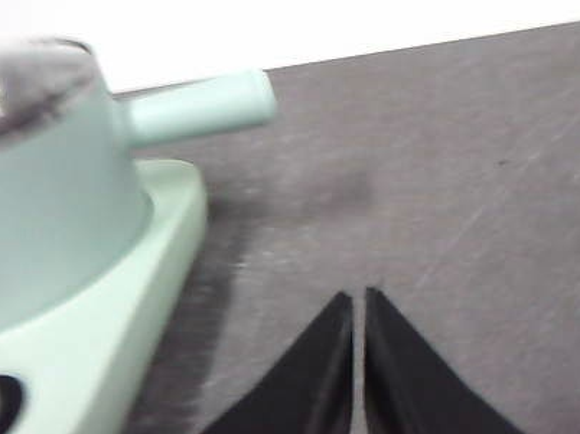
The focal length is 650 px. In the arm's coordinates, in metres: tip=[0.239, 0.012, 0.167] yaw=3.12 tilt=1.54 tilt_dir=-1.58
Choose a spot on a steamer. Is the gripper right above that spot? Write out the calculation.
Steamer: pixel (3, 217)
Going straight down, the gripper lands: below the image
Error right in the image ~ -0.162 m
Error up in the image ~ 0.148 m
Image right, in the arm's axes = (cos(yaw), sin(yaw)) = (cos(3.12), sin(3.12)) = (-1.000, 0.022)
Image up, in the arm's axes = (-sin(yaw), cos(yaw)) = (-0.022, -1.000)
Move = error right * image right + error up * image up = -0.162 * (-1.000, 0.022) + 0.148 * (-0.022, -1.000) = (0.159, -0.152) m
New position = tip + move = (0.239, 0.012) + (0.159, -0.152) = (0.398, -0.140) m
Length of the move = sqrt(0.159**2 + (-0.152)**2) = 0.220 m
Lined up (within 0.02 m)? 0.220 >= 0.02, so no
